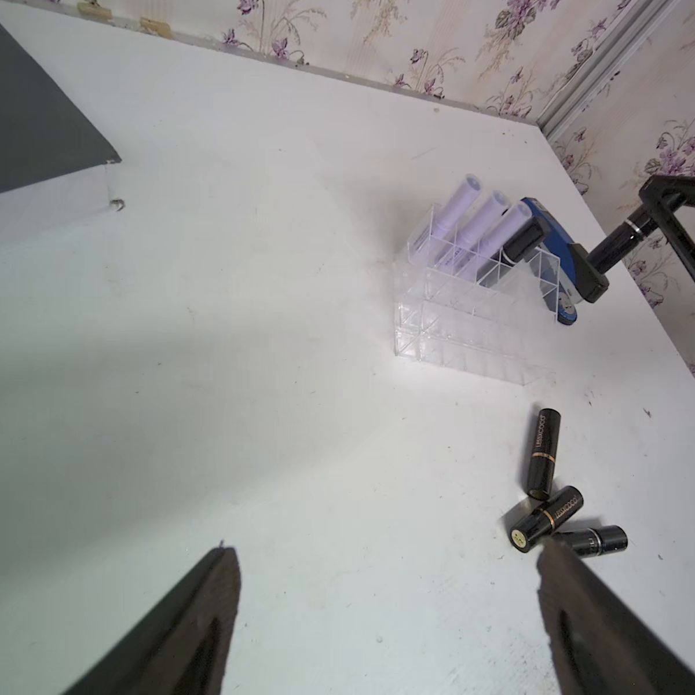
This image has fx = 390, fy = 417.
whats the distance gripper tips -> the organizer @ 493,312
1) 9 inches
2) 13 inches
Answer: 2
In this image, is the black lipstick tube @ 547,432 less than 20 inches from the tips of the fingers?
1) No
2) Yes
Answer: 2
